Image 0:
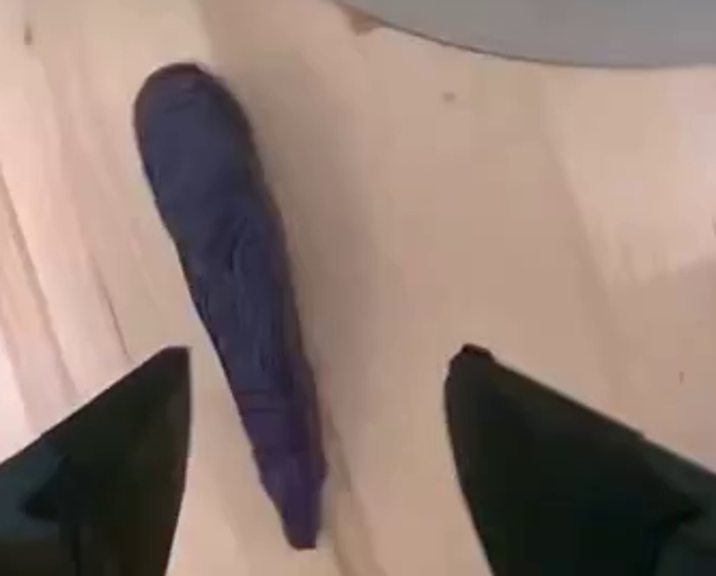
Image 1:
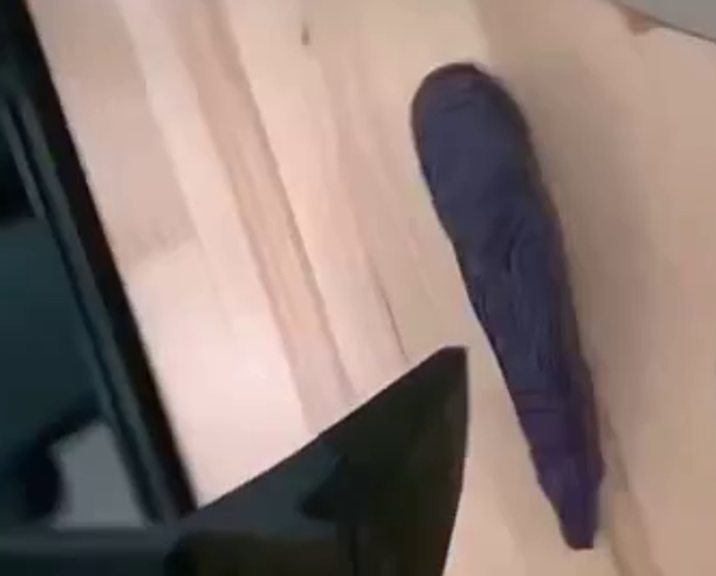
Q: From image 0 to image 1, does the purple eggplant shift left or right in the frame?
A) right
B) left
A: A
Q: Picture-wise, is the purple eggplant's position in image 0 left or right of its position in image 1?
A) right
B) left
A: B
